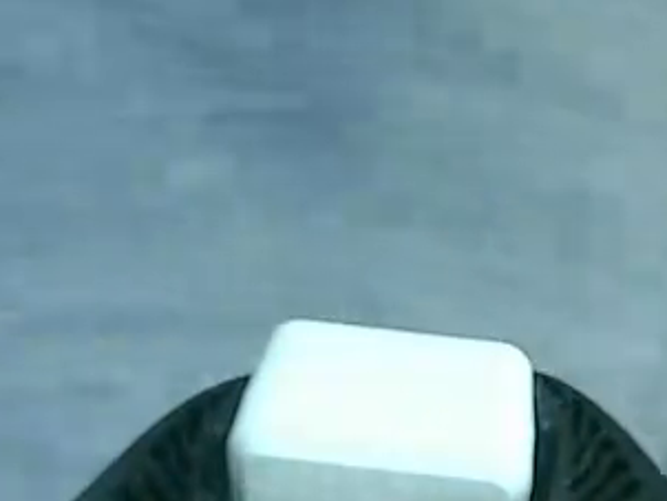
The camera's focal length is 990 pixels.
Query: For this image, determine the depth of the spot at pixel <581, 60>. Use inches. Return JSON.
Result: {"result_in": 8.2}
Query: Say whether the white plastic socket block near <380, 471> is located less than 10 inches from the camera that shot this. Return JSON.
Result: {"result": true}
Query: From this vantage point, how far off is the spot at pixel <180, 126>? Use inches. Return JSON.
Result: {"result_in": 8.3}
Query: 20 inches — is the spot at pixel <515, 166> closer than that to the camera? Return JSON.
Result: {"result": true}
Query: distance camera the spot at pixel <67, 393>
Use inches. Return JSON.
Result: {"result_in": 8.5}
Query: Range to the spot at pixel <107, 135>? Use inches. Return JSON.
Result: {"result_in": 8.3}
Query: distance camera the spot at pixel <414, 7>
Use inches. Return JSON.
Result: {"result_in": 8.2}
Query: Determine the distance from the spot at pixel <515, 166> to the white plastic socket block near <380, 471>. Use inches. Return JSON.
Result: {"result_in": 4.5}
